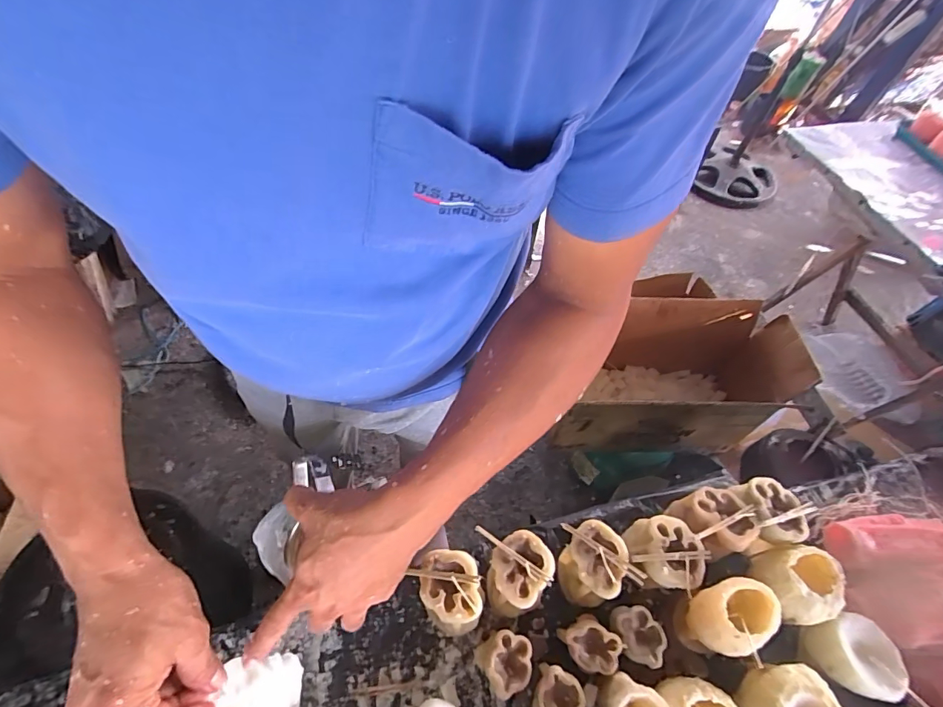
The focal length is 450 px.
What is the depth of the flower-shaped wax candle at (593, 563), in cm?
48.5
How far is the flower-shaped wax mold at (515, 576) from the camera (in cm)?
48.7
